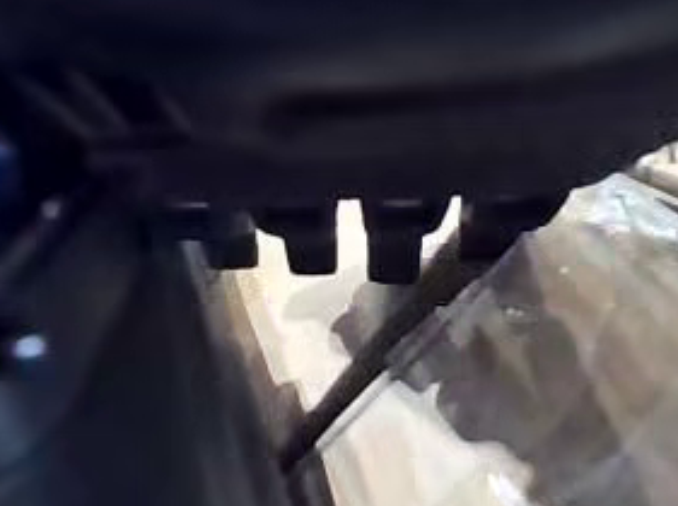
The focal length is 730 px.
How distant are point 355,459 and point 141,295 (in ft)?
0.352

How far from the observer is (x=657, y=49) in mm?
58

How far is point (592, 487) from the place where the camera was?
124 millimetres

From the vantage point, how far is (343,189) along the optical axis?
2.80 inches

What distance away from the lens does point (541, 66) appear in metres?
0.058

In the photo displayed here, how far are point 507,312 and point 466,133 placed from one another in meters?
0.088

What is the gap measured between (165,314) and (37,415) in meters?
0.019

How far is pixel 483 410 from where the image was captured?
0.143 meters

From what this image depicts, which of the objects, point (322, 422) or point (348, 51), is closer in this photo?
point (348, 51)

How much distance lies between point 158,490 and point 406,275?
81 millimetres

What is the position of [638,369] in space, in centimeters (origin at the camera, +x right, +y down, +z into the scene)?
(5.1, 2.0, 12.7)

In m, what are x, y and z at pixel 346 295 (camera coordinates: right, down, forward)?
(0.002, 0.011, 0.179)

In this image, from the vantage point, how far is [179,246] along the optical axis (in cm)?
7.4

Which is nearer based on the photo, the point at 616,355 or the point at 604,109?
the point at 604,109

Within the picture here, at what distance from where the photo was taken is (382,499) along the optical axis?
0.151 metres

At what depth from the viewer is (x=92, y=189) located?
0.060 m

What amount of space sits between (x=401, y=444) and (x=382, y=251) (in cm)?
5.0

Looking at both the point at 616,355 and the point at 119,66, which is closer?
the point at 119,66

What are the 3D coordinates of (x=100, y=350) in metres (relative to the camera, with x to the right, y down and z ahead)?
(-0.018, 0.008, 0.055)

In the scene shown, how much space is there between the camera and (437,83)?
5.8 cm
